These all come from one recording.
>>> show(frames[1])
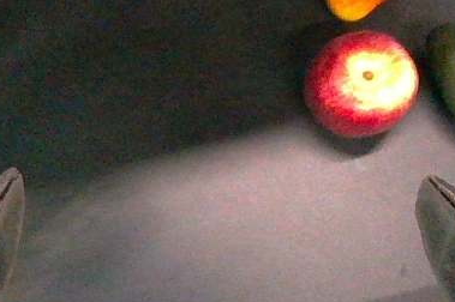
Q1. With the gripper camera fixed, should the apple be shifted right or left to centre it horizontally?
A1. Left

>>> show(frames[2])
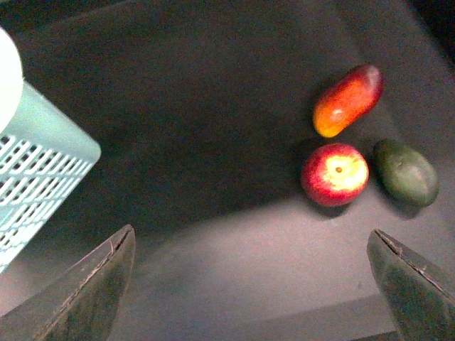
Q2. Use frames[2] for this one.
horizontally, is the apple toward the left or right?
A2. Right

